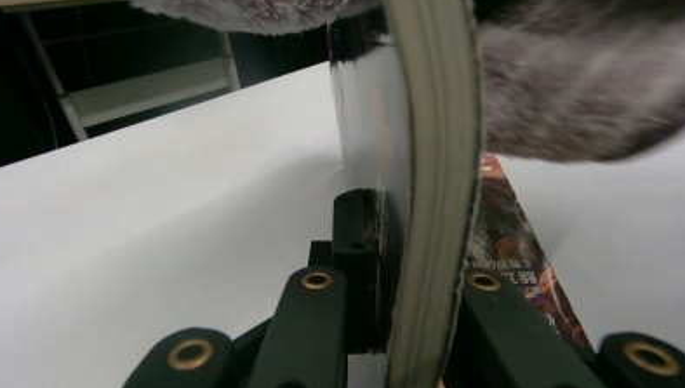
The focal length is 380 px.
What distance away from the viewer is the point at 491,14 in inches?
4.37

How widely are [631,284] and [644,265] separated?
0.019m

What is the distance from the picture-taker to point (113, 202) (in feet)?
0.922

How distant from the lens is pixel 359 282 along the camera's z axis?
85 millimetres

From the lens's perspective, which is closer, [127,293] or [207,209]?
[127,293]

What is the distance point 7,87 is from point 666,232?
159.1 centimetres

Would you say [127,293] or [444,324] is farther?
[127,293]

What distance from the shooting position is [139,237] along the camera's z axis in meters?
0.243

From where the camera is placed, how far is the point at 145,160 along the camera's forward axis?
33.8 cm

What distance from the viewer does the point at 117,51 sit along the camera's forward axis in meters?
1.531

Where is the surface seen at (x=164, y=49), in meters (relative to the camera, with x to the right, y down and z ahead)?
(-0.780, -0.631, 1.649)

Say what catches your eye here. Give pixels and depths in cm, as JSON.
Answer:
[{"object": "reddish-brown cover", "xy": [512, 242], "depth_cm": 21.0}]

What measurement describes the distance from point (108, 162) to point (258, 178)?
0.151 m

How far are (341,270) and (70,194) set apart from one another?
0.985ft

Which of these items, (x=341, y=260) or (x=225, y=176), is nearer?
(x=341, y=260)

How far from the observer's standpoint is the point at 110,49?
1512 mm

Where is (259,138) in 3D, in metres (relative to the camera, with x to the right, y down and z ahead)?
(-0.079, -0.053, 0.361)

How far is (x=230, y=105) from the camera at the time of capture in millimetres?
449
